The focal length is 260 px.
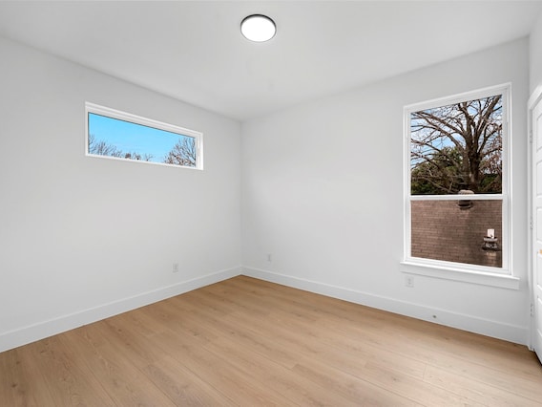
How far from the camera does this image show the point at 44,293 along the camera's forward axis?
8.18ft

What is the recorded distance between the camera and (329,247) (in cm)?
356

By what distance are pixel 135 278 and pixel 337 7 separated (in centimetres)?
346

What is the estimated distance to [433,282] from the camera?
2.76 meters

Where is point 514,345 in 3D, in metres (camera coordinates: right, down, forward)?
(2.14, 1.25, 2.29)

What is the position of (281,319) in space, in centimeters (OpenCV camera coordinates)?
(11, 128, 288)

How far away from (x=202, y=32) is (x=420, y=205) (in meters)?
2.82

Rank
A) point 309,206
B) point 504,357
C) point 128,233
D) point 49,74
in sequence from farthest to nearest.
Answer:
point 309,206 → point 128,233 → point 49,74 → point 504,357

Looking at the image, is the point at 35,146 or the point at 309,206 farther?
the point at 309,206

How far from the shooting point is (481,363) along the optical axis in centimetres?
206

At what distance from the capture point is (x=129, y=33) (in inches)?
88.8

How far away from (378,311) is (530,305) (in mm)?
1317

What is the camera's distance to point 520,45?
2.33 meters

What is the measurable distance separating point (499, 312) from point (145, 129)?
14.3 ft

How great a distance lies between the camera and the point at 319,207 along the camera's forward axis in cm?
367

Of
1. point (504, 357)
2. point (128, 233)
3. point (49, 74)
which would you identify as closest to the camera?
point (504, 357)

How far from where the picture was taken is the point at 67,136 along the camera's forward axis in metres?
2.65

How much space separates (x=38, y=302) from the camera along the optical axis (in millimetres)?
2455

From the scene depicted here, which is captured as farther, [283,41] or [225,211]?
[225,211]

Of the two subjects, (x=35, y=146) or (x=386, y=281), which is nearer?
(x=35, y=146)

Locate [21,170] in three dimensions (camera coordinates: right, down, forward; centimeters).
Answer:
(-228, -30, 237)

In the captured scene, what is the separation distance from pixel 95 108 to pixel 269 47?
6.72 ft

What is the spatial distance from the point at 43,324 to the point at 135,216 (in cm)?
132
